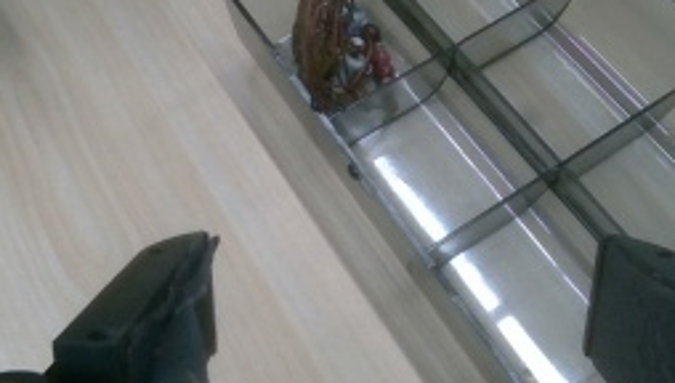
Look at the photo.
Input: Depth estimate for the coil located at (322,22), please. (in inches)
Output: 8.4
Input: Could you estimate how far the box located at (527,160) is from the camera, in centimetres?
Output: 21.4
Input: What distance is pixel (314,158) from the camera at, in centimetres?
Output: 22.7
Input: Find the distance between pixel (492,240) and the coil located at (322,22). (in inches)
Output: 3.9
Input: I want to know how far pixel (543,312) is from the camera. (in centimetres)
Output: 19.3
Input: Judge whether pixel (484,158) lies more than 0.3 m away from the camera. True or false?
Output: false
